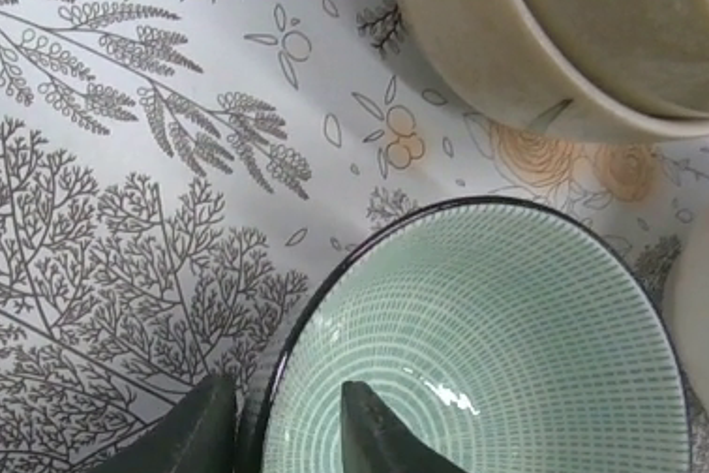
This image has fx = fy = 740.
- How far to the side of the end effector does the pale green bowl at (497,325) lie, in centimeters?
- Probably 5.3 centimeters right.
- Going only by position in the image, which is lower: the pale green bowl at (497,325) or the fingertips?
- The fingertips are lower in the image.
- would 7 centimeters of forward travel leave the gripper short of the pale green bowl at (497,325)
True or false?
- False.
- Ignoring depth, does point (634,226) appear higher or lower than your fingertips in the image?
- In the image, point (634,226) appears higher than the fingertips.
